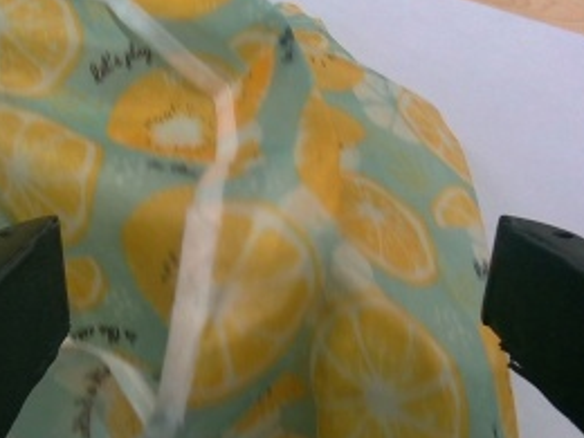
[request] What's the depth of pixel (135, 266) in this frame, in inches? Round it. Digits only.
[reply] 5
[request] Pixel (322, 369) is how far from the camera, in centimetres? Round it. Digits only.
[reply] 12
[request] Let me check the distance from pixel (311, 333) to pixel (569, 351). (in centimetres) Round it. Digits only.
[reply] 6
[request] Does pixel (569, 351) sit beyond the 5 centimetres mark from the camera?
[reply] Yes.
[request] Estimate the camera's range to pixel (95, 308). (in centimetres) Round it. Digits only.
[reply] 13
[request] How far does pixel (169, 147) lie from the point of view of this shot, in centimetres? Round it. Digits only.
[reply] 14
